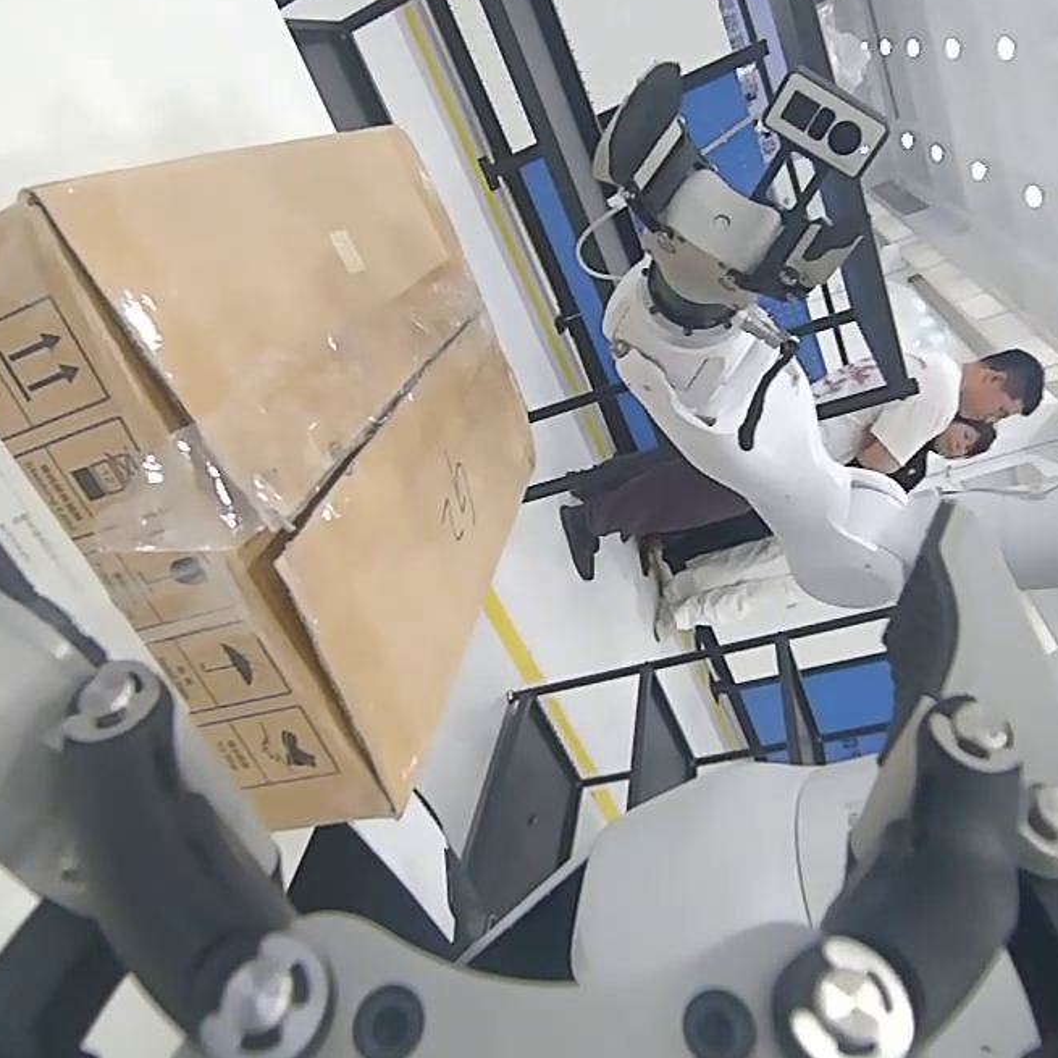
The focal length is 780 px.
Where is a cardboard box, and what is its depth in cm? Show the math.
Pixel: (226, 398)
Edge pixels: (23, 196), (399, 807)
Apparent size = sqrt((399 - 23)^2 + (807 - 196)^2) = 717 px
True size: about 23.1 cm
Distance from the camera = focal length * true size / apparent size = 780 * 23.1 / 717 = 25.1 cm
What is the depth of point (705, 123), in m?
2.919
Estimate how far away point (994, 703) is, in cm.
9.1
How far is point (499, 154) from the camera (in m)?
3.074
